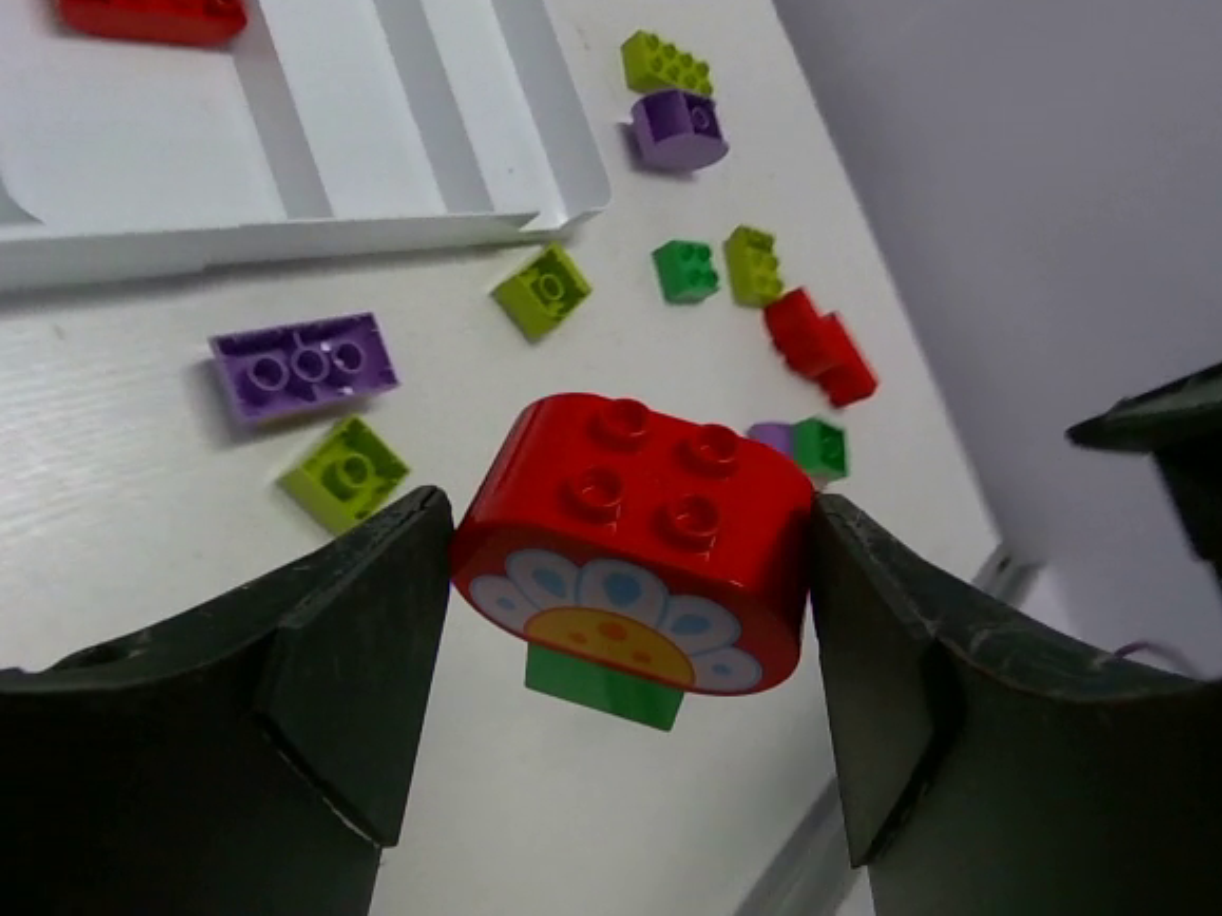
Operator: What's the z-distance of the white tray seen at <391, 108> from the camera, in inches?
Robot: 15.2 inches.
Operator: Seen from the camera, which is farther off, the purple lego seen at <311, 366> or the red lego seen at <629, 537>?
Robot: The purple lego.
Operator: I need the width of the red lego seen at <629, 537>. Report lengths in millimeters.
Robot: 56 millimeters.
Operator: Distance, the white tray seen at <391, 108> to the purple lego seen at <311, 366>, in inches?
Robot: 5.7 inches.
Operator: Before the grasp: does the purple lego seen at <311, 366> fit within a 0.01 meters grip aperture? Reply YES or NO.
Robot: NO.
